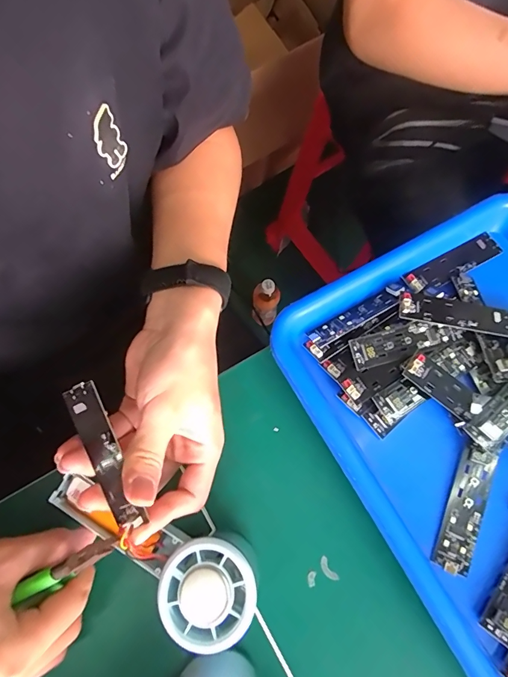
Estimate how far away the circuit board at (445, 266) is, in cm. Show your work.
Edge pixels: (408, 288), (495, 242)
True size ≈ 8.3 cm
Apparent size = √((495 - 408)² + (288 - 242)²) = 98 px
Focal length ≈ 400 px
Distance = focal length × true size / apparent size = 400 × 8.3 / 98 = 33.9 cm
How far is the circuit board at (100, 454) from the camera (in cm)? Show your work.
Edge pixels: (76, 384), (134, 528)
True size ≈ 9.3 cm
Apparent size = √((134 - 76)² + (528 - 384)²) = 155 px
Distance = focal length × true size / apparent size = 400 × 9.3 / 155 = 24.0 cm
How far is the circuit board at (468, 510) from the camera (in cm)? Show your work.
Edge pixels: (480, 449), (447, 572)
True size ≈ 9.0 cm
Apparent size = √((480 - 447)² + (572 - 449)²) = 127 px
Distance = focal length × true size / apparent size = 400 × 9.0 / 127 = 28.3 cm
